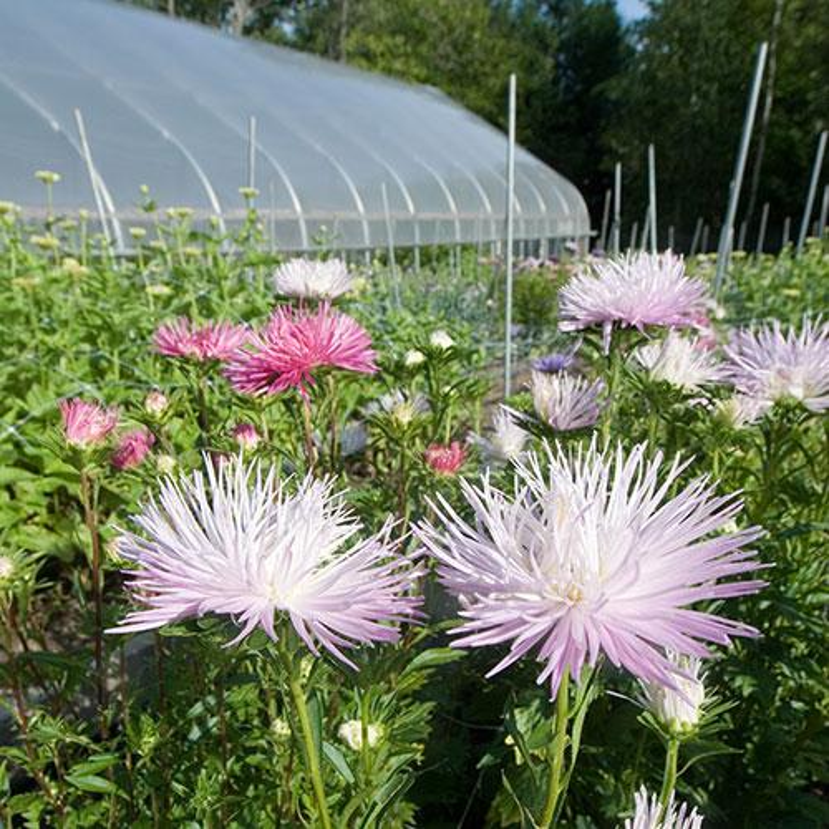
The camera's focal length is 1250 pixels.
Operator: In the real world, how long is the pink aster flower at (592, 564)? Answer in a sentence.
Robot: The length of the pink aster flower at (592, 564) is about 11.8 centimetres.
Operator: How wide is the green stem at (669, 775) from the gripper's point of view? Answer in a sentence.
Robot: In reality, the green stem at (669, 775) is 0.5 centimetres wide.
